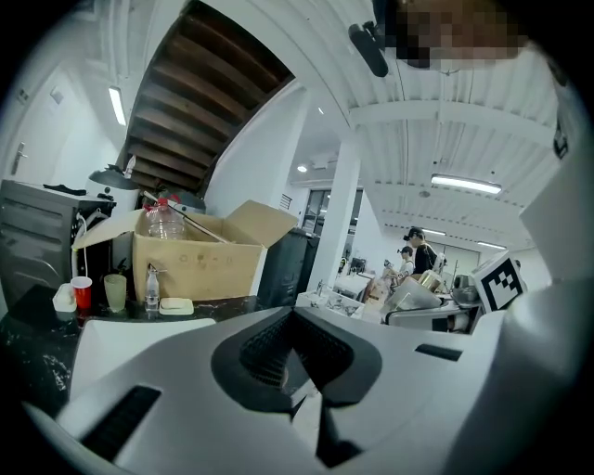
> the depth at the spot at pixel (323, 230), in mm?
1650 millimetres
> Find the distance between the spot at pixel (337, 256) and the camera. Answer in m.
1.539 metres
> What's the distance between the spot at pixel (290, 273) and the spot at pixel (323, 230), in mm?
656 millimetres
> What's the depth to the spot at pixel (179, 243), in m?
0.407 metres
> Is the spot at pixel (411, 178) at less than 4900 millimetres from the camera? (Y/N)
Y
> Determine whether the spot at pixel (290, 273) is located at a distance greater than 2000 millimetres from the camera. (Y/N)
N
